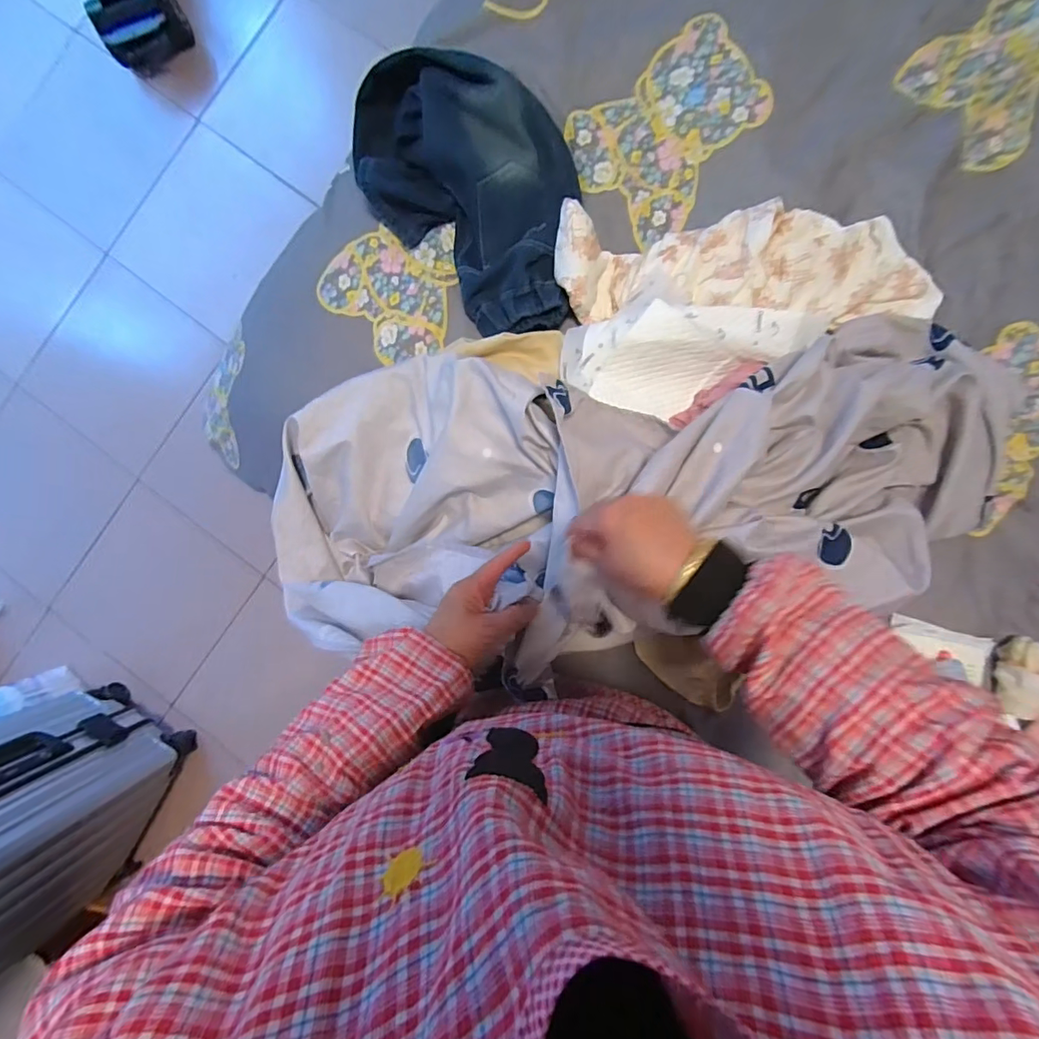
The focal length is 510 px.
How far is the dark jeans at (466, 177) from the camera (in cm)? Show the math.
Endpoints: (362, 80), (570, 313)
Actual span ≈ 40.6 cm
Span in pixels = √((570 − 362)² + (313 − 80)²) = 312 px
Distance = focal length × actual span / span in pixels = 510 × 40.6 / 312 = 66.4 cm
